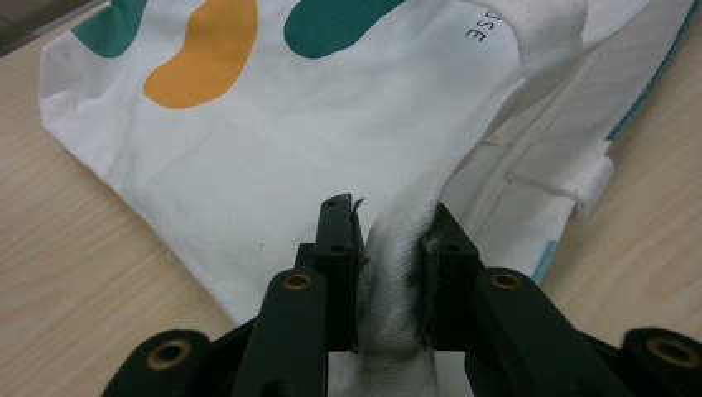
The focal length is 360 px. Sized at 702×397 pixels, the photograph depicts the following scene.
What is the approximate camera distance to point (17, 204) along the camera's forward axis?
22.8 centimetres

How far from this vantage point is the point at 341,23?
0.221 m

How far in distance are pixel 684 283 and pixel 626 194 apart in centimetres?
4.1

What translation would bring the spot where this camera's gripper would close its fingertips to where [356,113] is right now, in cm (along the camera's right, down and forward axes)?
(-0.6, -5.4, 8.3)

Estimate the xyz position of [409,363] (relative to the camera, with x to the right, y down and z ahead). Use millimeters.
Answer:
(14, 39, 85)

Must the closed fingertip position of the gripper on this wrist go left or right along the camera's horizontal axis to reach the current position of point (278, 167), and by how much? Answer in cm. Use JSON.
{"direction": "left", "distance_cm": 4.7}

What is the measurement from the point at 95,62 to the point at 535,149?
31.2 centimetres

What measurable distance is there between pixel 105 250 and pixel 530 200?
21.5 cm

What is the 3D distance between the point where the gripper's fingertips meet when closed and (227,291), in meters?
0.088

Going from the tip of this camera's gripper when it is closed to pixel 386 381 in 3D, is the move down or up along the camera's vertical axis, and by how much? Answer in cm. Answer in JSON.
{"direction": "down", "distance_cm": 3.6}

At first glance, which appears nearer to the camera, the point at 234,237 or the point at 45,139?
the point at 234,237

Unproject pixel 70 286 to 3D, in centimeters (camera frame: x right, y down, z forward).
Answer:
(-14.5, 4.6, 18.4)

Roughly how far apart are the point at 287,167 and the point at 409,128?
0.066 m

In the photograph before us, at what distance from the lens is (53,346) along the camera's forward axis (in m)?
0.167

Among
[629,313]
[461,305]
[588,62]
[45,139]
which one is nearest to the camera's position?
[461,305]

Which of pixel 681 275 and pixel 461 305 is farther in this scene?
pixel 681 275

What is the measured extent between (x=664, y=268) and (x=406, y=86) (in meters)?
0.139

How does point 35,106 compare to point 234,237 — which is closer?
point 234,237

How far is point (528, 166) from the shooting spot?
6.38 inches

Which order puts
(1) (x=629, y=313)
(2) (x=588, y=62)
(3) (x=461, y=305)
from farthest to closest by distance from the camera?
(2) (x=588, y=62)
(1) (x=629, y=313)
(3) (x=461, y=305)

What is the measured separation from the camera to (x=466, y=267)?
0.074 metres

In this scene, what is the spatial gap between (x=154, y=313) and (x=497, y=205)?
6.48 inches

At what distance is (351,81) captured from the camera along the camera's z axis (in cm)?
20.5

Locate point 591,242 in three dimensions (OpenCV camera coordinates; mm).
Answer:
(99, 18, 147)

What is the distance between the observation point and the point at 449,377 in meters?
0.117

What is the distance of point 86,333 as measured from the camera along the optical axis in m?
0.168

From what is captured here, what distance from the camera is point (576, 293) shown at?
139 mm
